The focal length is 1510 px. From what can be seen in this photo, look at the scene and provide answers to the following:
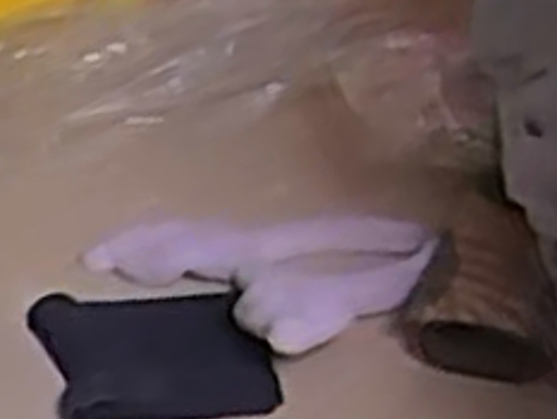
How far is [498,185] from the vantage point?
1088 mm

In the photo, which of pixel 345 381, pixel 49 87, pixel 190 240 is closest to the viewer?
pixel 345 381

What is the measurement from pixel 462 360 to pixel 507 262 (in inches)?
3.34

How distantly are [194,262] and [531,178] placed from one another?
25.6 cm

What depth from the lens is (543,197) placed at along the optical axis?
1031 mm

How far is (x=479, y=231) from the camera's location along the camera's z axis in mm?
1096

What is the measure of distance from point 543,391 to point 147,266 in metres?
0.32

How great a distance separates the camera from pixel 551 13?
108.9 cm

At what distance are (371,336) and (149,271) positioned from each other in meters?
0.19

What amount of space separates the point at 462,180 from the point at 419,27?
0.29 m

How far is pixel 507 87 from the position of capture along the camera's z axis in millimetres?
1088

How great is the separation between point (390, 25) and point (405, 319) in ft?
1.56

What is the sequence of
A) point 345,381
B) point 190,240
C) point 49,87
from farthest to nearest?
1. point 49,87
2. point 190,240
3. point 345,381

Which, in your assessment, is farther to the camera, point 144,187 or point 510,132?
point 144,187

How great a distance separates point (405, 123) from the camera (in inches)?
47.48

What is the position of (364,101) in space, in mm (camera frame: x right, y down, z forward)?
(72, -90, 1268)

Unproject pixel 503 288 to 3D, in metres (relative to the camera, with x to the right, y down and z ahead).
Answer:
(0.155, 0.055, 1.041)

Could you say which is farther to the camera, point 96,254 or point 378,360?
point 96,254

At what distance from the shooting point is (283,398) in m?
0.97

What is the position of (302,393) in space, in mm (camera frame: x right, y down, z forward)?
(16, 120, 980)

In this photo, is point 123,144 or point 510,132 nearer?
point 510,132

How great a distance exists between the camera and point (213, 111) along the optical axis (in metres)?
1.38

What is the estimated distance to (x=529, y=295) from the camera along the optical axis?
1.02 meters
